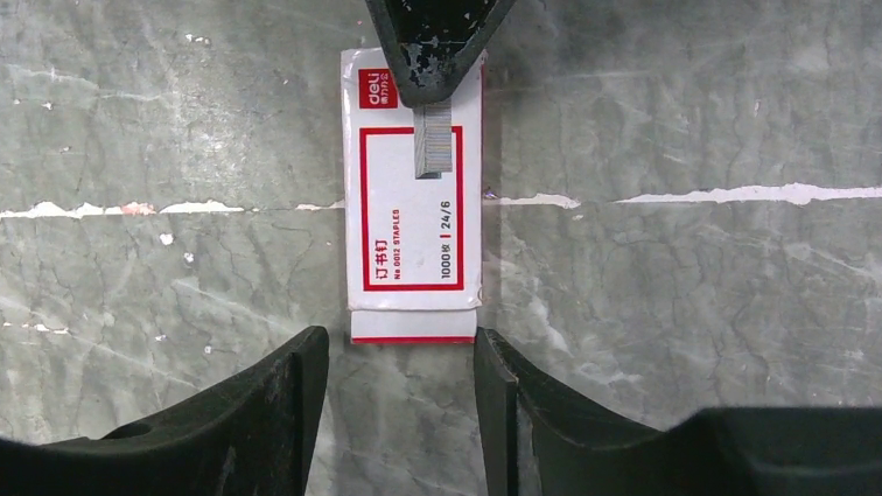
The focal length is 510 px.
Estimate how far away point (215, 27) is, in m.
0.146
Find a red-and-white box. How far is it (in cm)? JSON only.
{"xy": [414, 216], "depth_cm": 13.9}
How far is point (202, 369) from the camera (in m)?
0.157
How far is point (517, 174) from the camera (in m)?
0.148
